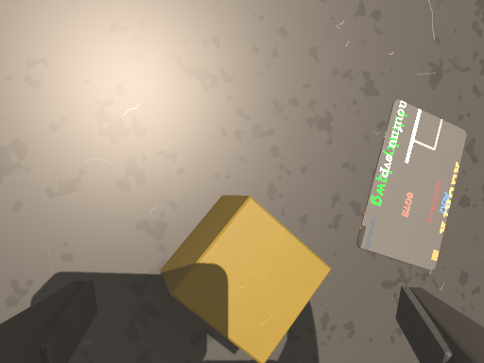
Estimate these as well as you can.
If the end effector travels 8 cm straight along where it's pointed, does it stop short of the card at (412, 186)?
yes
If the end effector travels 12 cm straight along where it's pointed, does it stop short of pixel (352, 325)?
no
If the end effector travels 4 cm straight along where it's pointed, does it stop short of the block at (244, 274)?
no
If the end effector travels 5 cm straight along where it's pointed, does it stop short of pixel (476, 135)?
yes
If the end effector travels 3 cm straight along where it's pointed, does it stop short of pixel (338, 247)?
yes
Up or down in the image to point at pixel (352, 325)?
down
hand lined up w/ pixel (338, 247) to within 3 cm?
no
